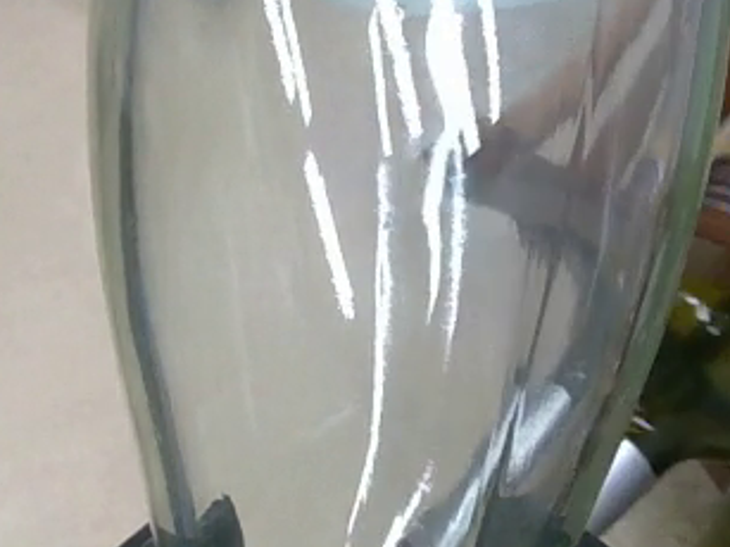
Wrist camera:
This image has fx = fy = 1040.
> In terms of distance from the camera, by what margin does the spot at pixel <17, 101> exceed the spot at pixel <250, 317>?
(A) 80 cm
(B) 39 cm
B
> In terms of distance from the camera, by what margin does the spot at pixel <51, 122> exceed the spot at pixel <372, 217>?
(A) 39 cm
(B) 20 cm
A
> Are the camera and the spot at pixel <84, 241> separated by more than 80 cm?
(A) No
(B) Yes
A
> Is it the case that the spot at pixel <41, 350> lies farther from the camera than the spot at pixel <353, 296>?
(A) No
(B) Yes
B
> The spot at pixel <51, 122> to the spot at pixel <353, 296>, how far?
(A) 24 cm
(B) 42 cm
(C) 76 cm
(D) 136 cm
B
